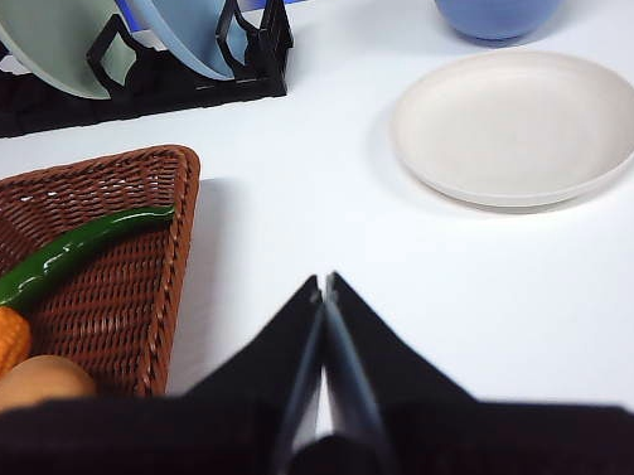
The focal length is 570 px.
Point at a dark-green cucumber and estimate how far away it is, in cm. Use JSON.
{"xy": [64, 255], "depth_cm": 42.8}
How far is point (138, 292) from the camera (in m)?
0.42
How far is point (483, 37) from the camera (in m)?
0.59
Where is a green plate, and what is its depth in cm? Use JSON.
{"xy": [39, 5], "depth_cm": 60.8}
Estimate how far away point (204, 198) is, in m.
0.51
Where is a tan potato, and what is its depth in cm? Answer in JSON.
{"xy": [32, 384], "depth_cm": 30.9}
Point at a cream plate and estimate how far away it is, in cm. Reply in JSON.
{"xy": [517, 125], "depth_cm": 49.6}
